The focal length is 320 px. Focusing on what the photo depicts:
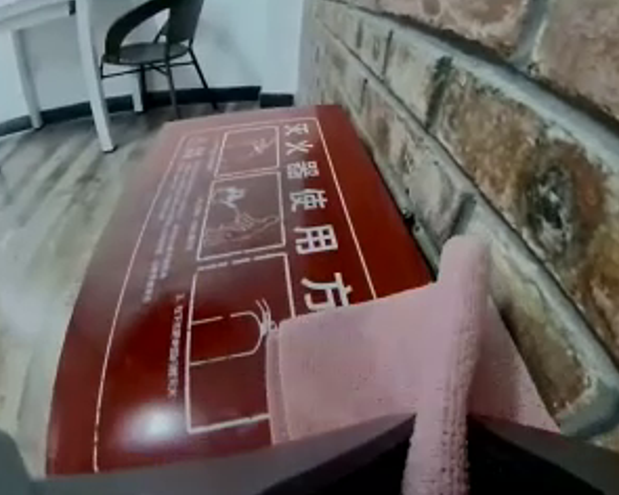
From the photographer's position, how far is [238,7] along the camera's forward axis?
160.2 centimetres

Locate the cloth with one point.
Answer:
(399, 363)

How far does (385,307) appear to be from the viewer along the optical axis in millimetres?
139

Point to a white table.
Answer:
[32,11]

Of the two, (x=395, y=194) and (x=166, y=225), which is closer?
(x=166, y=225)

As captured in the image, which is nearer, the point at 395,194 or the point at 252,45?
the point at 395,194

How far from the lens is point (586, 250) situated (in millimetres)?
74

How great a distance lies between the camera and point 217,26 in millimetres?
1669

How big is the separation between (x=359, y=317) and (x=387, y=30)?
0.832 feet

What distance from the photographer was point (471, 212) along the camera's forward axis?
0.476 feet

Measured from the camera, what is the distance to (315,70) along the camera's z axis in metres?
0.838

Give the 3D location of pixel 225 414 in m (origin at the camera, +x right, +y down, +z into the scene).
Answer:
(-0.034, 0.060, 0.115)

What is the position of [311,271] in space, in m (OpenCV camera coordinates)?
(0.001, 0.012, 0.161)

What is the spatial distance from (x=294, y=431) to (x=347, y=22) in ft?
1.635

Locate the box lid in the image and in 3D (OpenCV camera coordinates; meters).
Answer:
(212, 261), at (-0.050, 0.007, 0.175)

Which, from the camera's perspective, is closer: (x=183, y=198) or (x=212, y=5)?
(x=183, y=198)

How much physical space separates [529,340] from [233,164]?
0.760ft

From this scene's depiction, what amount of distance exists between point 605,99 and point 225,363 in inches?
6.49

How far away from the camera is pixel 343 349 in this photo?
13.8cm

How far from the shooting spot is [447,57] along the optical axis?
0.153m
